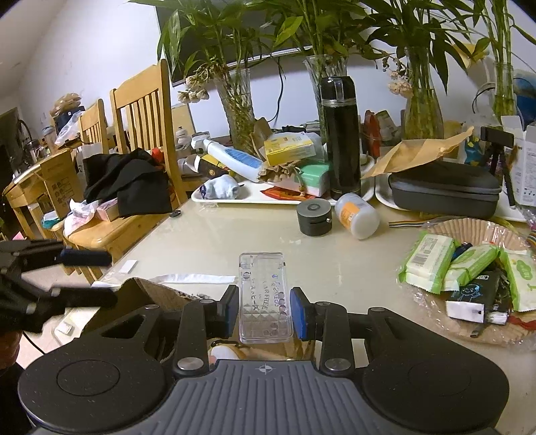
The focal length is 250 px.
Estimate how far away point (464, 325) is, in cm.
18.9
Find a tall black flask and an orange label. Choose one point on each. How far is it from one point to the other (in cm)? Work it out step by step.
Tall black flask: pixel (337, 91), depth ≈ 35.5 cm
Orange label: pixel (348, 210), depth ≈ 37.0 cm
Gap across the image ≈ 19.9 cm
Depth gap = 37.0 - 35.5 = 1.5 cm
Straight-line distance = sqrt(gap across the image^2 + depth gap^2) = sqrt(19.9^2 + 1.5^2) = 20.0 cm
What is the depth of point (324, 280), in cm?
32.4
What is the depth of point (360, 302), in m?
0.28
